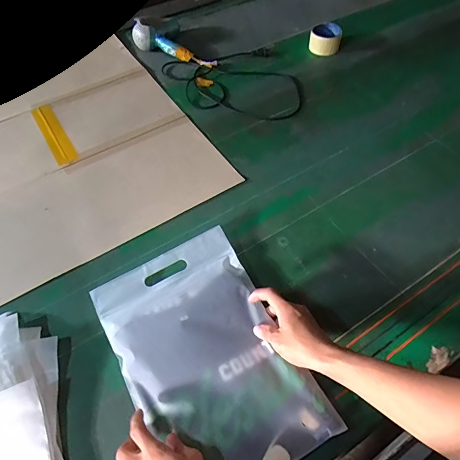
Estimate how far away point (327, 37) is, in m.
1.006
